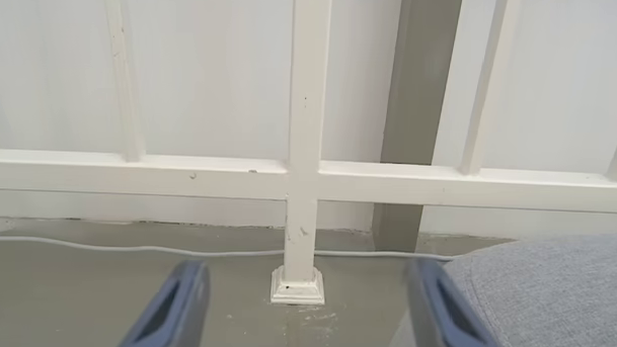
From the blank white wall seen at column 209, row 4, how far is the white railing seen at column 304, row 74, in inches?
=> About 11.6 in, straight-line.
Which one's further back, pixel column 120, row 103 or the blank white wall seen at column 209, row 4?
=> The more distant is the blank white wall seen at column 209, row 4.
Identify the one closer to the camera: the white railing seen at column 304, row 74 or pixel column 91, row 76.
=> Going with the white railing seen at column 304, row 74.
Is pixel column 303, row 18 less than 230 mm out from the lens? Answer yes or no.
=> no
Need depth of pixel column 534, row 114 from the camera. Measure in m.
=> I'd say 0.854 m.
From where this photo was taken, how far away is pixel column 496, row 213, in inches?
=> It's roughly 33.9 in from the lens.
